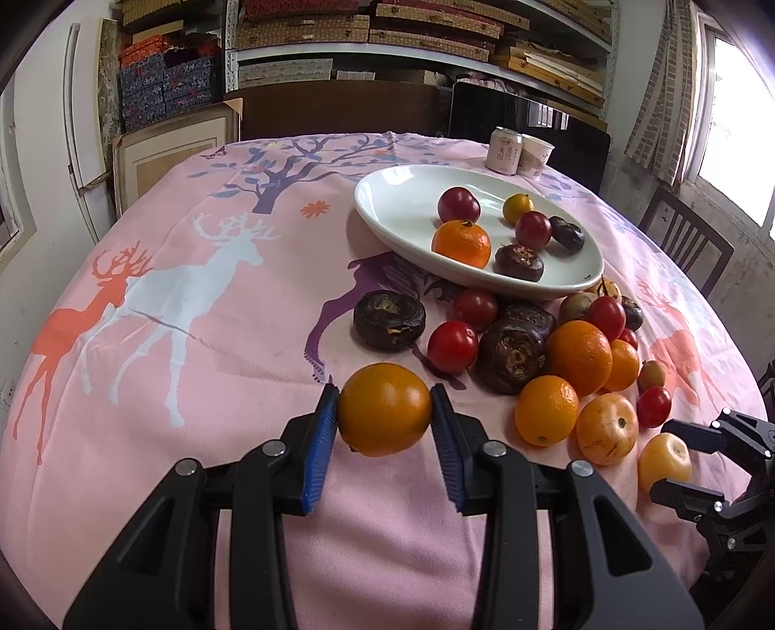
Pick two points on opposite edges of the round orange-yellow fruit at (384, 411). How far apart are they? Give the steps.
True size ≈ 3.7 cm
Opposite edges: (384, 362), (384, 456)
Size in pixels = 456 - 362 = 94 px
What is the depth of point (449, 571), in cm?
9.0
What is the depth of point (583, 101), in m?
0.99
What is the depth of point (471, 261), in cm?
19.8
